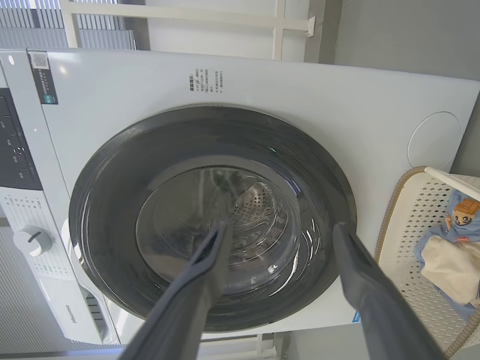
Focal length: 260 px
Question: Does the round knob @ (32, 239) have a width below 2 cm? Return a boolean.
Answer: False

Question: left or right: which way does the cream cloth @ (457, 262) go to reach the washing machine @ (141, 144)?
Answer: Left.

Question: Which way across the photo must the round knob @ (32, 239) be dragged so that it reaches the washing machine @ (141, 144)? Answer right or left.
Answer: Right.

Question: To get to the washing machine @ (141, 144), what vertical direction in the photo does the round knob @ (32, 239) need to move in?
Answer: Up.

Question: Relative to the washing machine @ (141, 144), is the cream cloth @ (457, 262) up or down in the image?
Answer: Down.

